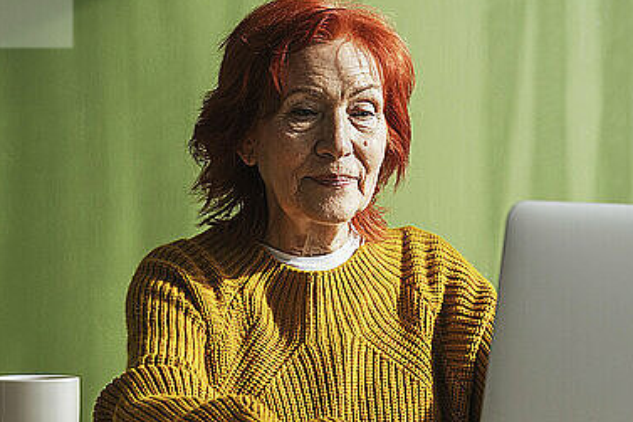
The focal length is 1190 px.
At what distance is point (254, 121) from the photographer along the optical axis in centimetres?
158

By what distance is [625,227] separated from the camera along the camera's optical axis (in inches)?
33.2

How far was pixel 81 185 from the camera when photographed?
2.68 m

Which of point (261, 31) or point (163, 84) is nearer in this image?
point (261, 31)

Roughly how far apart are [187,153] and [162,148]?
0.06 m

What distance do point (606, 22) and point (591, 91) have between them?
17 centimetres

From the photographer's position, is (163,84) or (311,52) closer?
(311,52)

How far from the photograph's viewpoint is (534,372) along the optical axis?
0.83 m

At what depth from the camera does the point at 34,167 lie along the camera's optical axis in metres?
2.68

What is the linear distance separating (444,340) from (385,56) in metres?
0.39

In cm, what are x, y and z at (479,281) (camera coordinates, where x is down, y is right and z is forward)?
(10, 22, 161)

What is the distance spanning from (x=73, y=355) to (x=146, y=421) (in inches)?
56.9

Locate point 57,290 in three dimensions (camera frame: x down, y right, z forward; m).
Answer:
(0.18, -0.58, 2.66)

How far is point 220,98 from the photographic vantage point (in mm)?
1618

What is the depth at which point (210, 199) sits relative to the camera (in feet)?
5.53

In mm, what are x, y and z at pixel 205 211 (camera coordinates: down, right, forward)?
(0, -158, 1698)

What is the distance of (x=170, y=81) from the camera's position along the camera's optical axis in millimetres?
2716

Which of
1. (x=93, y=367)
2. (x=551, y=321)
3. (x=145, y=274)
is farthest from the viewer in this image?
(x=93, y=367)

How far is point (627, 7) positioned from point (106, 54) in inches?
48.6

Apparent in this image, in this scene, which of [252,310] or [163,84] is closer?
[252,310]

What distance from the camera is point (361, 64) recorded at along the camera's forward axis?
1.56 metres

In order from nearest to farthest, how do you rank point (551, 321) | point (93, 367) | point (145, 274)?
point (551, 321), point (145, 274), point (93, 367)

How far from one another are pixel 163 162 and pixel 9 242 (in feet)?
1.27
